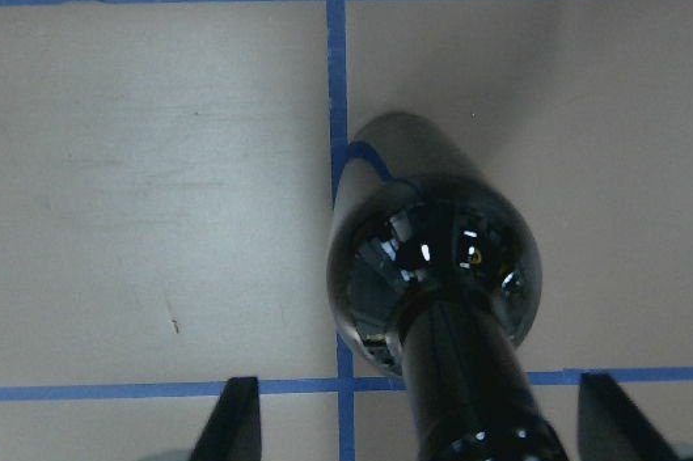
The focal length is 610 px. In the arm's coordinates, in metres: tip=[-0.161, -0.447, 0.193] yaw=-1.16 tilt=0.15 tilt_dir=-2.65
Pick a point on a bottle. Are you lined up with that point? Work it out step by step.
Bottle: pixel (434, 262)
Spot straight below the gripper: (411, 365)
Error right in the image ~ 0.008 m
Error up in the image ~ 0.027 m
Image right, in the arm's axes = (cos(yaw), sin(yaw)) = (cos(-1.16), sin(-1.16)) = (0.399, -0.917)
Image up, in the arm's axes = (-sin(yaw), cos(yaw)) = (0.917, 0.399)
Move = error right * image right + error up * image up = 0.008 * (0.399, -0.917) + 0.027 * (0.917, 0.399) = (0.028, 0.003) m
New position = tip + move = (-0.161, -0.447) + (0.028, 0.003) = (-0.133, -0.444) m
Distance to move = sqrt(0.028**2 + 0.003**2) = 0.028 m
Lined up (within 0.02 m)? 0.028 >= 0.02, so no
